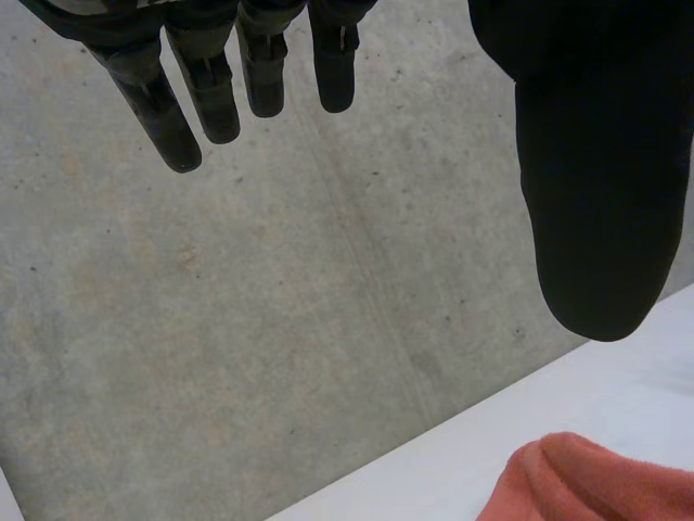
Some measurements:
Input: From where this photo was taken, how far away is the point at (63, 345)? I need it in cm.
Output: 59 cm.
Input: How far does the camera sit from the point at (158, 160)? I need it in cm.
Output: 63 cm.
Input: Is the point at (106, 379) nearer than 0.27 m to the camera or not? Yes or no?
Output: No.
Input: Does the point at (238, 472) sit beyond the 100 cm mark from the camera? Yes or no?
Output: No.
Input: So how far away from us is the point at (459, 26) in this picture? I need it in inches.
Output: 30 in.
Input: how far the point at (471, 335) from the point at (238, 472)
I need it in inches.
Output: 17 in.
